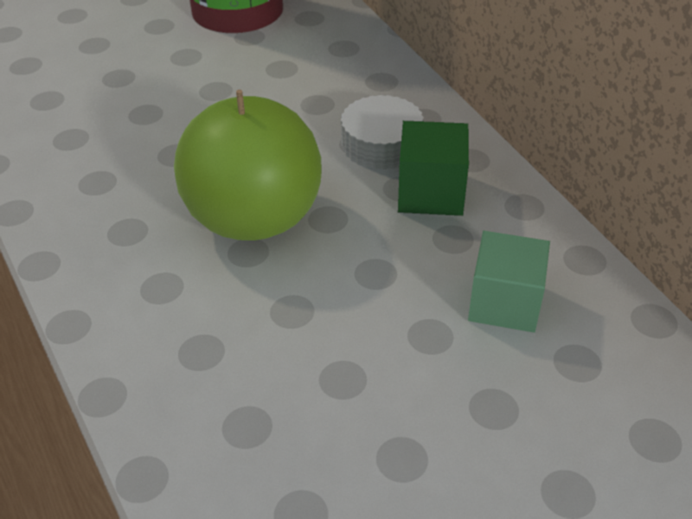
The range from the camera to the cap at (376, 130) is 396 mm.
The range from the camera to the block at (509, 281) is 311 mm.
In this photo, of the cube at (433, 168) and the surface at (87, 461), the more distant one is the surface at (87, 461).
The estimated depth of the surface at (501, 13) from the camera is 382 mm.
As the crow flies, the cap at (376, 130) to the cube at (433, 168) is 50 mm.
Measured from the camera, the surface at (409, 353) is 321 mm away.
